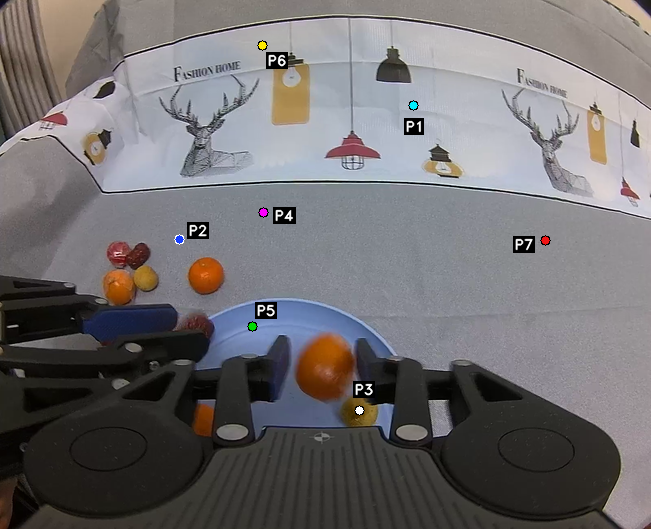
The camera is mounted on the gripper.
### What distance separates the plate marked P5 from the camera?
Approximately 250 mm.

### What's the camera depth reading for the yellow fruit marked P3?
Roughly 191 mm.

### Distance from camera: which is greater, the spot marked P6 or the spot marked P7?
The farther one is the spot marked P6.

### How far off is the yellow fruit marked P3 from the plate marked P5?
113 mm

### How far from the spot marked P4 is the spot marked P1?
roughly 297 mm

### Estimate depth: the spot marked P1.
Estimated at 420 mm.

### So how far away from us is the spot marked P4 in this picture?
Estimated at 368 mm.

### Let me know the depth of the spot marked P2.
It's roughly 345 mm from the lens.

